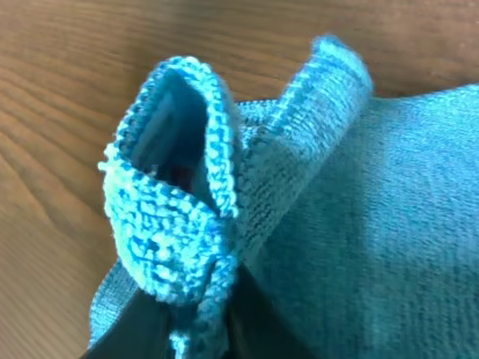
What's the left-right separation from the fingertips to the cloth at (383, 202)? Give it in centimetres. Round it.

7 to the right

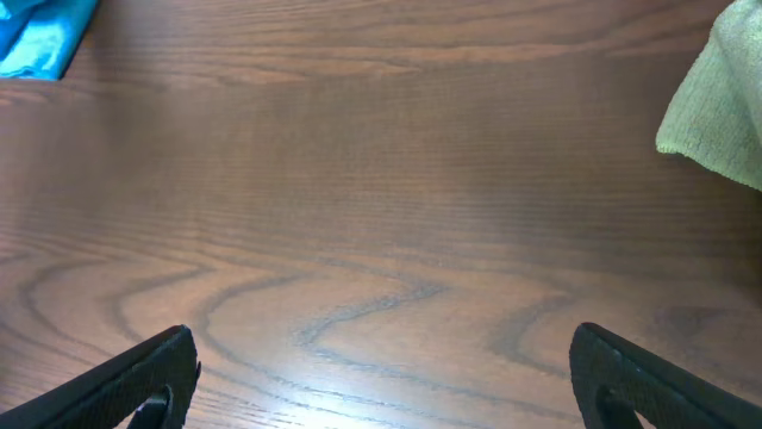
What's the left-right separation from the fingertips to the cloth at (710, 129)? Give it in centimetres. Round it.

21 to the right

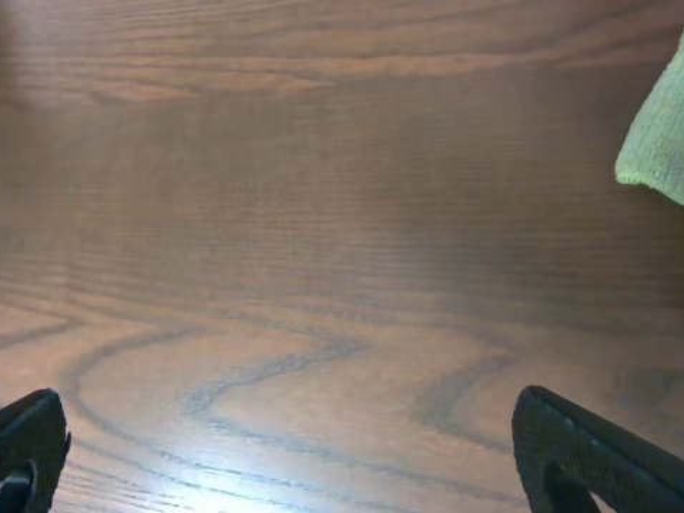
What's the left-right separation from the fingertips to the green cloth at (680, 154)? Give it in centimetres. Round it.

21 to the right

